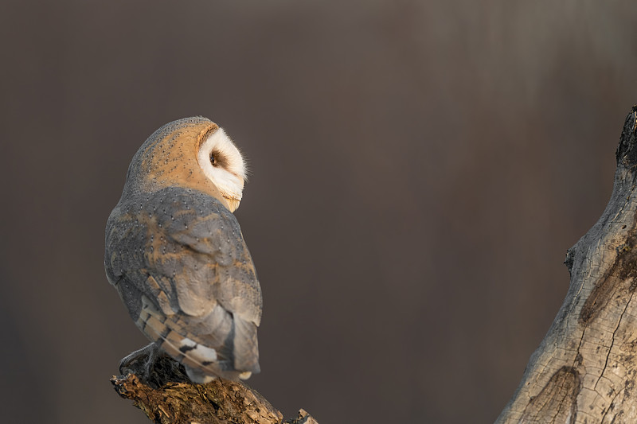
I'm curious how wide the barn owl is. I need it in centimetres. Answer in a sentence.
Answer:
The estimated width of the barn owl is 15.1 cm.
